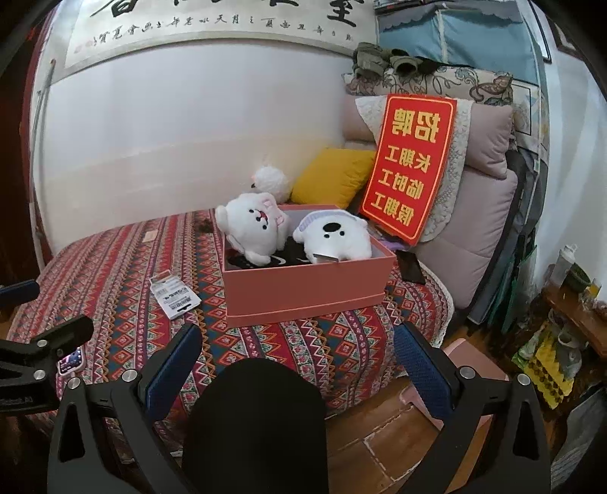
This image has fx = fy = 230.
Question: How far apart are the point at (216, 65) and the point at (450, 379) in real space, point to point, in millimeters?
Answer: approximately 1202 millimeters

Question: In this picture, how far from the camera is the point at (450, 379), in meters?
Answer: approximately 0.062 meters

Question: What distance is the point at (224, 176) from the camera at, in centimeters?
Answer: approximately 100.1 centimeters

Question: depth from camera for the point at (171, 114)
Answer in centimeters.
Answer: approximately 76.4 centimeters

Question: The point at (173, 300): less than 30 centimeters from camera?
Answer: no

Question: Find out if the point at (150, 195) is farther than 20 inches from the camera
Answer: yes

